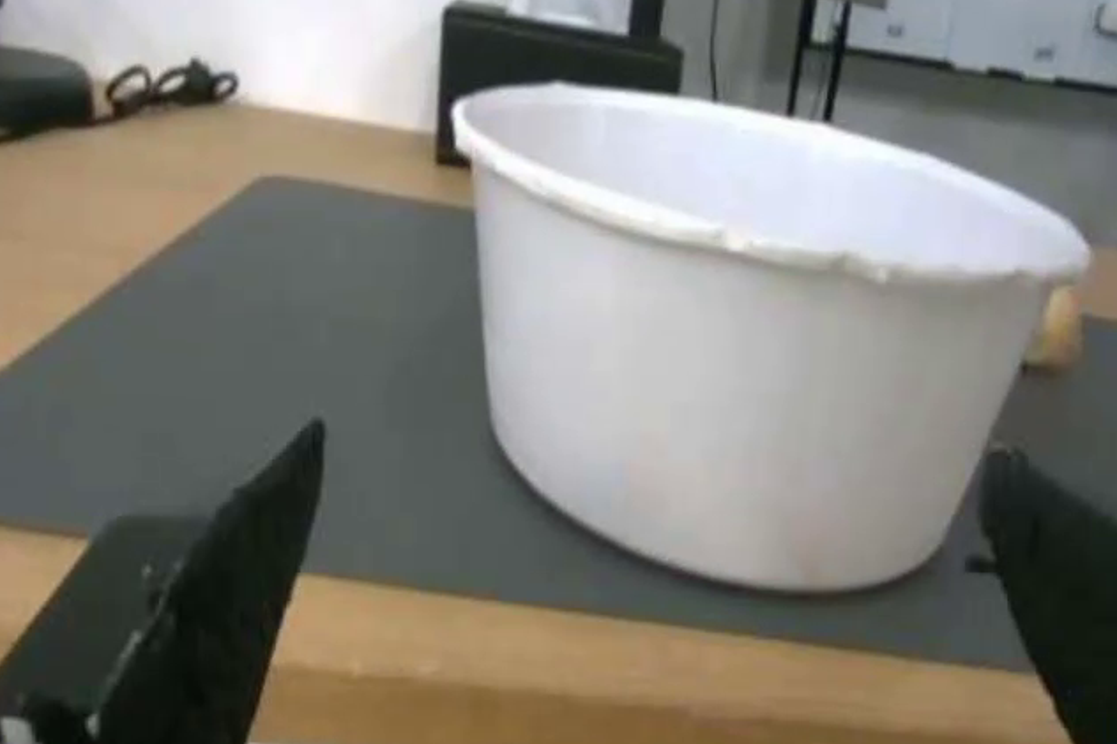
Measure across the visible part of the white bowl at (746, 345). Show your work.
True span ≈ 17.6 cm
Endpoints: (479, 268), (994, 417)
Apparent span = √((994 − 479)² + (417 − 268)²) = 536 px
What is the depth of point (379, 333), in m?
0.424
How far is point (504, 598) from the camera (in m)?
0.272
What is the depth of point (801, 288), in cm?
24.0
